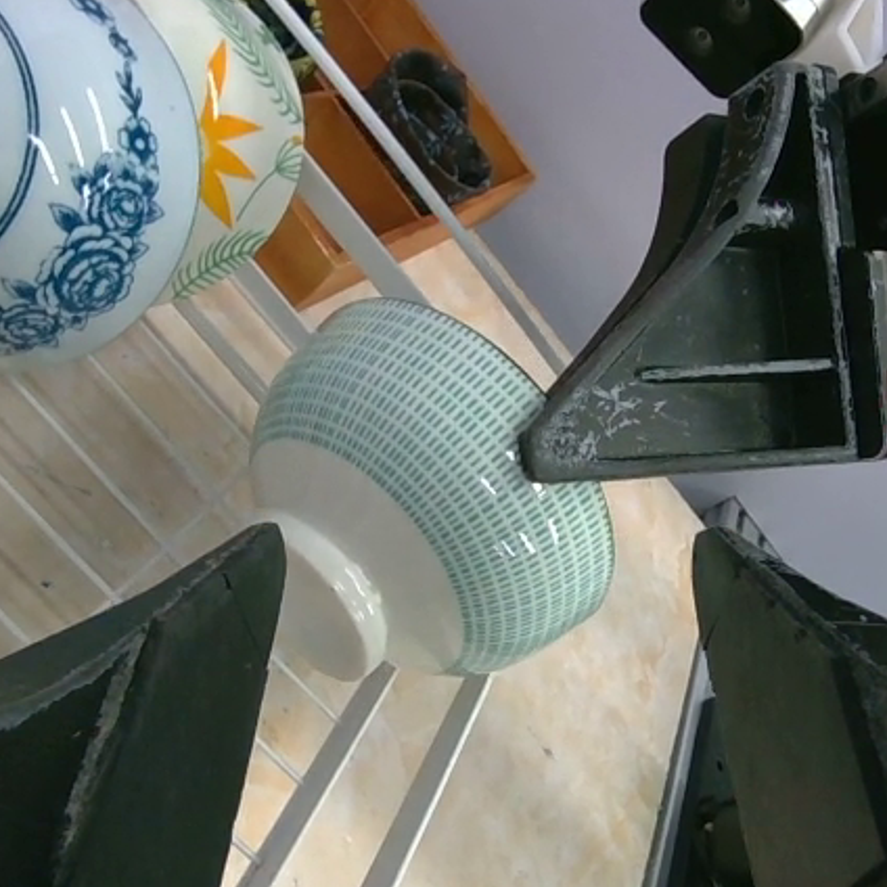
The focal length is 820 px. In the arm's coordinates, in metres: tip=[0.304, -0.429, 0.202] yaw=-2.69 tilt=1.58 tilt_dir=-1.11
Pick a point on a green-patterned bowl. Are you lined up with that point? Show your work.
Green-patterned bowl: pixel (434, 561)
Where the gripper would land if lowered vertically: (101, 792)
Gap right in the image ≈ 0.013 m
Gap up in the image ≈ 0.019 m
Image right, in the arm's axes = (cos(yaw), sin(yaw)) = (cos(-2.69), sin(-2.69)) = (-0.900, -0.436)
Image up, in the arm's axes = (-sin(yaw), cos(yaw)) = (0.436, -0.900)
Move = gap right × image right + gap up × image up = 0.013 × (-0.900, -0.436) + 0.019 × (0.436, -0.900) = (-0.003, -0.023) m
Goal = tip + move = (0.304, -0.429) + (-0.003, -0.023) = (0.301, -0.452) m
Length of the move = √((-0.003)² + (-0.023)²) = 0.023 m
Lined up (within 0.02 m)? 0.023 ≥ 0.02, so no
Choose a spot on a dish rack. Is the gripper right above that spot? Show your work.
Dish rack: pixel (51, 492)
Where the gripper would land if lowered vertically: (101, 792)
Gap right in the image ≈ -0.049 m
Gap up in the image ≈ 0.091 m
Image right, in the arm's axes = (cos(yaw), sin(yaw)) = (cos(-2.69), sin(-2.69)) = (-0.900, -0.436)
Image up, in the arm's axes = (-sin(yaw), cos(yaw)) = (0.436, -0.900)
Move = gap right × image right + gap up × image up = -0.049 × (-0.900, -0.436) + 0.091 × (0.436, -0.900) = (0.084, -0.061) m
Goal = tip + move = (0.304, -0.429) + (0.084, -0.061) = (0.388, -0.490) m
Length of the move = √(0.084² + (-0.061)²) = 0.104 m
Lined up (within 0.02 m)? 0.104 ≥ 0.02, so no
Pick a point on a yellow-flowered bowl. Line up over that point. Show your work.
Yellow-flowered bowl: pixel (233, 63)
Where the gripper would land if lowered vertically: (101, 792)
Gap right in the image ≈ -0.069 m, ignoring height (the point only appears right of the landing spot because of the viewpoint)
Gap up in the image ≈ 0.165 m
Image right, in the arm's axes = (cos(yaw), sin(yaw)) = (cos(-2.69), sin(-2.69)) = (-0.900, -0.436)
Image up, in the arm's axes = (-sin(yaw), cos(yaw)) = (0.436, -0.900)
Move = gap right × image right + gap up × image up = -0.069 × (-0.900, -0.436) + 0.165 × (0.436, -0.900) = (0.134, -0.118) m
Goal = tip + move = (0.304, -0.429) + (0.134, -0.118) = (0.438, -0.547) m
Length of the move = √(0.134² + (-0.118)²) = 0.179 m
Lined up already (within 0.02 m)? 0.179 ≥ 0.02, so no
